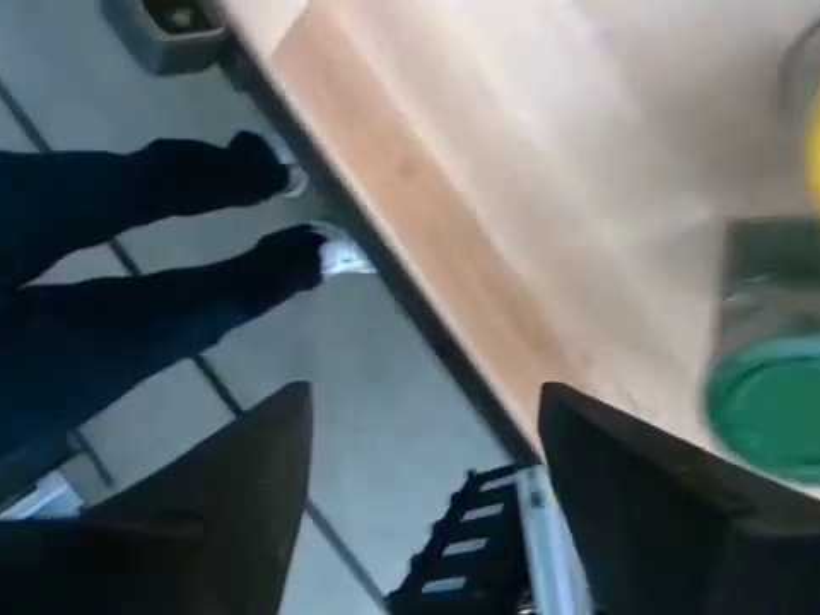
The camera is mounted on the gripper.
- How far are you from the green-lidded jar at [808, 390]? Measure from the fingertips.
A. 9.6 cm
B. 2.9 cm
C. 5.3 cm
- A. 9.6 cm
